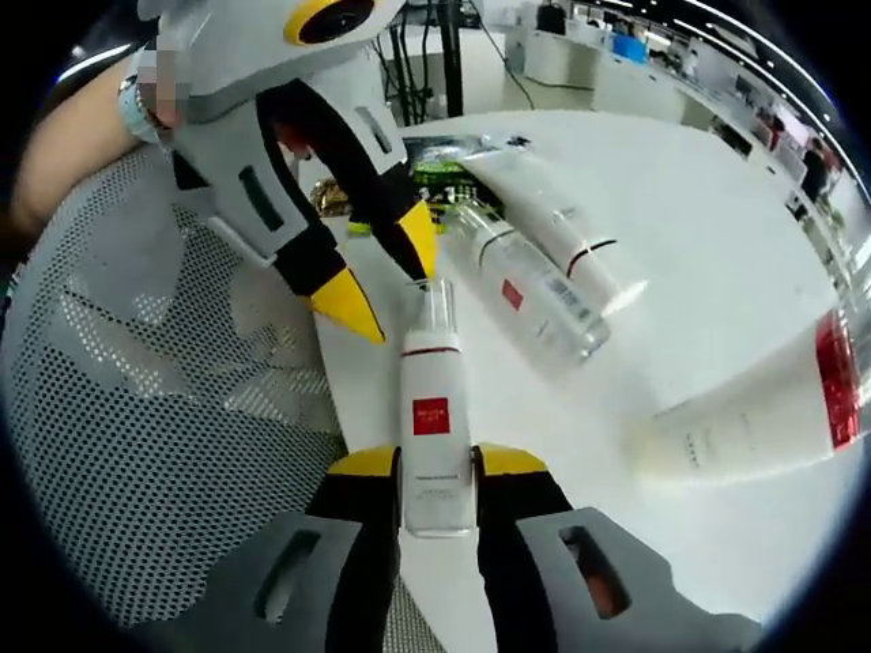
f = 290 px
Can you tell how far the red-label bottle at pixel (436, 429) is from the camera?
11.1 cm

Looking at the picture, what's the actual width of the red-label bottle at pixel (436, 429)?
2.7 cm

